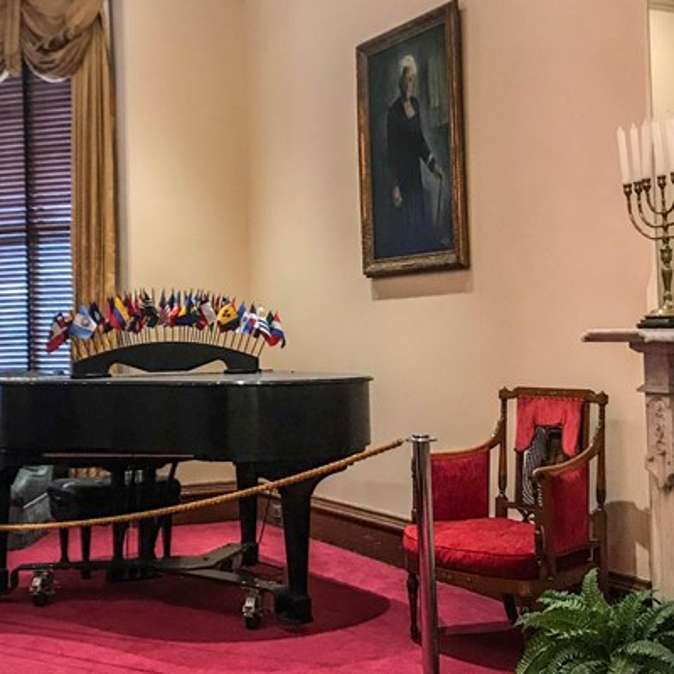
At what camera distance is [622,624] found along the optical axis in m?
3.29

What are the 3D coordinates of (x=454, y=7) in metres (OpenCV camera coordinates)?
(0.53, -1.49, 5.18)

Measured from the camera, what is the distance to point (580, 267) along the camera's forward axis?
455cm

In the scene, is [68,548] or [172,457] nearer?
[172,457]

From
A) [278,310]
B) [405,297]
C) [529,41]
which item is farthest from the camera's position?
[278,310]

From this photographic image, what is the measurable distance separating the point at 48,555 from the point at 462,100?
124 inches

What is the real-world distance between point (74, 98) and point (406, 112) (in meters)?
2.69

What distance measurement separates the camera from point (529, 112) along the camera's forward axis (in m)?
4.79

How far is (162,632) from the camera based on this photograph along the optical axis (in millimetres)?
4478

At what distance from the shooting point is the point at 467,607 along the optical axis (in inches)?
190

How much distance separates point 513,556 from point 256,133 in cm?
404

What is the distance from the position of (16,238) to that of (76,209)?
0.59 metres

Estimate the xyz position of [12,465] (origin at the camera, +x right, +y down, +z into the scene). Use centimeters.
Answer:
(-137, 54, 483)

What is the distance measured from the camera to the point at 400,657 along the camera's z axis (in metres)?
4.11

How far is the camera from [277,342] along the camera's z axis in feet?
17.1

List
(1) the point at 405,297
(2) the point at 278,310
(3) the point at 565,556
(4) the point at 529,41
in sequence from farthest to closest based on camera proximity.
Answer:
1. (2) the point at 278,310
2. (1) the point at 405,297
3. (4) the point at 529,41
4. (3) the point at 565,556

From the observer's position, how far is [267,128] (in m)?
7.08

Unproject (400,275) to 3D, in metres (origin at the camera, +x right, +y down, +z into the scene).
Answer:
(0.31, -0.31, 5.71)

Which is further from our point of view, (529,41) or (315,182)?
(315,182)

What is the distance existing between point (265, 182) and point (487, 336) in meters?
2.49

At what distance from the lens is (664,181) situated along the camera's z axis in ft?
11.9

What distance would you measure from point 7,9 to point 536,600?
5.42 m

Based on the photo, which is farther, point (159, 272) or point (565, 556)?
point (159, 272)
